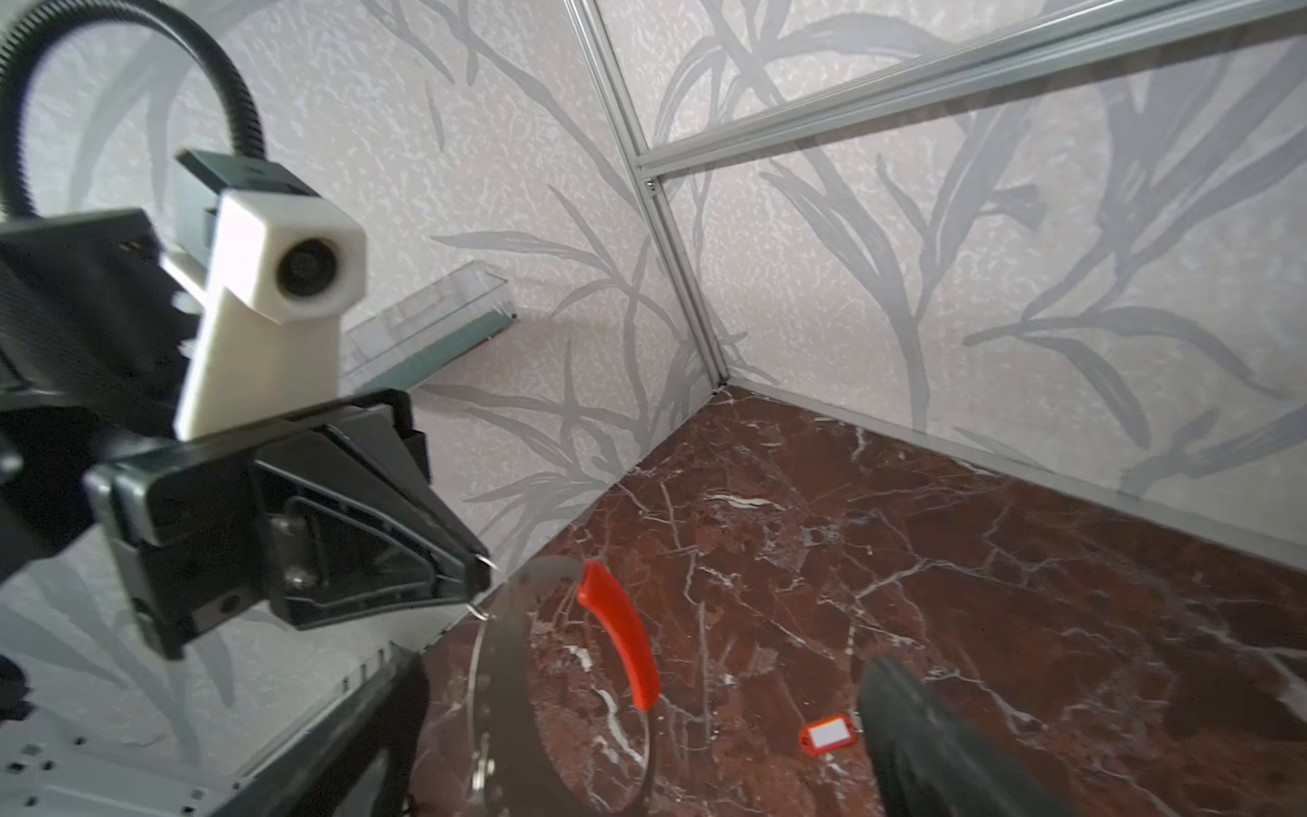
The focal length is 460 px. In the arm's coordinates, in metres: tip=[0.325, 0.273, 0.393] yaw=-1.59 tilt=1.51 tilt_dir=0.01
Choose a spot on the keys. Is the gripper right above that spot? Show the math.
Keys: at (828, 736)
Spot straight below the gripper: below the picture
Gap right in the picture ≈ 0.020 m
Gap up in the picture ≈ 0.150 m
Picture right, in the arm's axes = (cos(yaw), sin(yaw)) = (cos(-1.59), sin(-1.59)) = (-0.019, -1.000)
Picture up, in the arm's axes = (-sin(yaw), cos(yaw)) = (1.000, -0.019)
Move = gap right · picture right + gap up · picture up = 0.020 · (-0.019, -1.000) + 0.150 · (1.000, -0.019) = (0.150, -0.023) m
New position = tip + move = (0.325, 0.273) + (0.150, -0.023) = (0.475, 0.250) m
Length of the move = √(0.150² + (-0.023)²) = 0.152 m
Lined up (within 0.02 m)? 0.152 ≥ 0.02, so no
